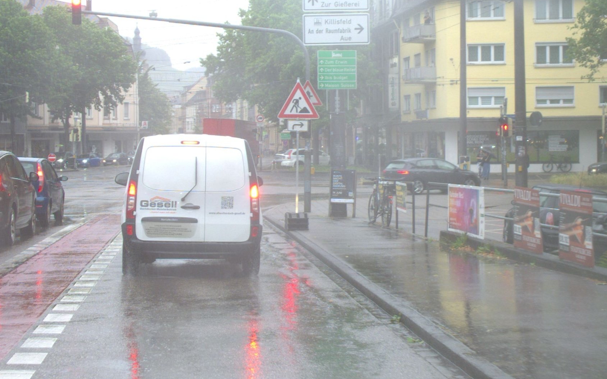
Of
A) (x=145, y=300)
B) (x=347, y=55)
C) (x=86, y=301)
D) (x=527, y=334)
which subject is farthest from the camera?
(x=347, y=55)

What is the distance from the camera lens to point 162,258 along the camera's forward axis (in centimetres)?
1481

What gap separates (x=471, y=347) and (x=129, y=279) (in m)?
6.23

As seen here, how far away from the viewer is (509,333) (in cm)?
1014

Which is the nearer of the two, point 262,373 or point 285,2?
point 262,373

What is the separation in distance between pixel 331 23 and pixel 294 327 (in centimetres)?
1040

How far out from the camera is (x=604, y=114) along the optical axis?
76810 mm

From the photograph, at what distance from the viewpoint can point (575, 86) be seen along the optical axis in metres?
77.2

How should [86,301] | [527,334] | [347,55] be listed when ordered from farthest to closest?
1. [347,55]
2. [86,301]
3. [527,334]

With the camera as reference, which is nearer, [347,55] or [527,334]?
[527,334]

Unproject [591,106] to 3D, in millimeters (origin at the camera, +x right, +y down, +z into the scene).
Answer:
(17995, -5138, 76905)

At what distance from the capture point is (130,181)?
17342 millimetres

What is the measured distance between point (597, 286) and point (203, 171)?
4782 millimetres

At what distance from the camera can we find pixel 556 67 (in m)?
77.1

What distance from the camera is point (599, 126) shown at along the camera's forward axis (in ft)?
252

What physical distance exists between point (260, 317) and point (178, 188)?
1.85m

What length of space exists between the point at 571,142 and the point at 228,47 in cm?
4875

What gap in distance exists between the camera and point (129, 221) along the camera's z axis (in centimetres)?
1485

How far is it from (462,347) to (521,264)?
298 inches

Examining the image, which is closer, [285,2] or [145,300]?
[145,300]

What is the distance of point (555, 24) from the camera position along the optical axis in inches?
3033

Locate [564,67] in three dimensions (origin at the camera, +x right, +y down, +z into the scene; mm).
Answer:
(16335, -7568, 77061)

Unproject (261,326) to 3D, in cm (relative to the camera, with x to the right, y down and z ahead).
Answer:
(-51, 164, 1489)
